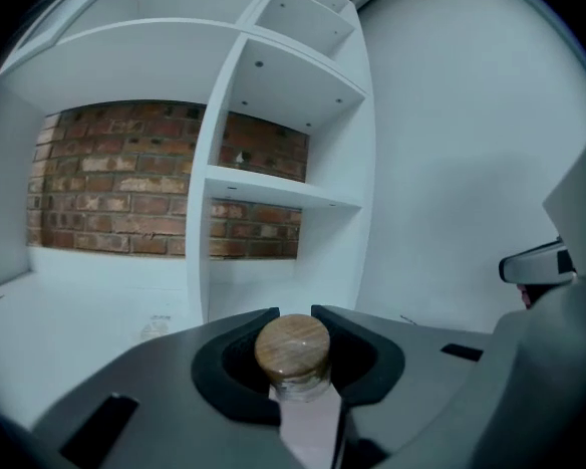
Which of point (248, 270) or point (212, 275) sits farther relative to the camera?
point (248, 270)

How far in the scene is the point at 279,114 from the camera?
344 mm

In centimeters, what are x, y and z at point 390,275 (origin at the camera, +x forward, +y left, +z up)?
(50.7, -37.1, -15.5)

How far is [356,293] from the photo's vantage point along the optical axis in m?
0.292

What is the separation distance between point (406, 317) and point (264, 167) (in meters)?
0.719

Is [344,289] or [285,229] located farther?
[285,229]

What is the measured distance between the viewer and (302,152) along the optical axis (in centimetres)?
52.7

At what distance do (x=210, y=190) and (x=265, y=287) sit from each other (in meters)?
0.285

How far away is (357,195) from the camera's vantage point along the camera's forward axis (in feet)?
0.913

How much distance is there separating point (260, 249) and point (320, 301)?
259 mm

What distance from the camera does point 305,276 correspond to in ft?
1.389

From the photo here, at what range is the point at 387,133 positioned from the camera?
0.517 m

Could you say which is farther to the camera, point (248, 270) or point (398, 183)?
point (398, 183)

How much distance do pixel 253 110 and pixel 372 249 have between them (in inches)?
25.33

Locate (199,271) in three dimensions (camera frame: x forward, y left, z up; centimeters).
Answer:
(15.6, 10.9, -4.3)

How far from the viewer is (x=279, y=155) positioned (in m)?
0.487

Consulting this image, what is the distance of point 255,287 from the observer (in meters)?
0.389

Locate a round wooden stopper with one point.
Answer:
(293, 354)
